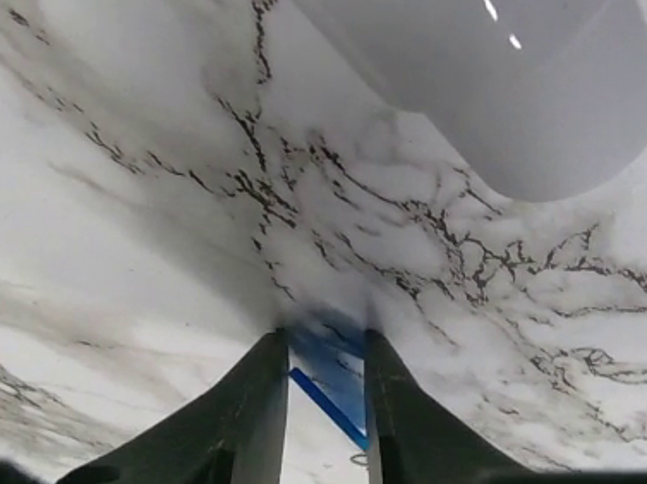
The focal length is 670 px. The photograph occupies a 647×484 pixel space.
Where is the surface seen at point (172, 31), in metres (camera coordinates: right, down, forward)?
(-0.021, -0.030, 0.098)

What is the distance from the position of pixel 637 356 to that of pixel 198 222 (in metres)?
0.096

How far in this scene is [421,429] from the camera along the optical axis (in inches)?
3.50

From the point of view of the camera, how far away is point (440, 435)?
8.8 centimetres

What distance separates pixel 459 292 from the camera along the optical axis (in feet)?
0.433

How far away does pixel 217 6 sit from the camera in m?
0.094

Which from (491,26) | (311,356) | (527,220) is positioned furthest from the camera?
(311,356)

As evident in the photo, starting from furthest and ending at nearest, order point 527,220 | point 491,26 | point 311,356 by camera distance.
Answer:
point 311,356, point 527,220, point 491,26

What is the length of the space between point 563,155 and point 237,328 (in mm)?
80

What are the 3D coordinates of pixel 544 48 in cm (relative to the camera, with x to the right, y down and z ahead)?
(3.0, -2.6, 9.2)

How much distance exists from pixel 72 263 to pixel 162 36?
0.197ft

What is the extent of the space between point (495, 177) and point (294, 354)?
0.068 meters

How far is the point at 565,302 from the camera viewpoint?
13.0cm

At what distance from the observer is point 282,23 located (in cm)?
9.4

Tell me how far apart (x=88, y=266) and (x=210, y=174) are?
0.040m

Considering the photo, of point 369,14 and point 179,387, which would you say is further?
point 179,387

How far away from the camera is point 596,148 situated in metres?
0.103

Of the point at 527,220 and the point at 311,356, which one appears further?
the point at 311,356

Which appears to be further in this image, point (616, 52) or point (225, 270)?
point (225, 270)

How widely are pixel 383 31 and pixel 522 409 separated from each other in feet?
0.347

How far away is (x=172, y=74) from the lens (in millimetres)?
103

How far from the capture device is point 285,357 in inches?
5.29

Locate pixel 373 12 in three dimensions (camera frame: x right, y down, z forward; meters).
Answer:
(0.007, -0.031, 0.091)
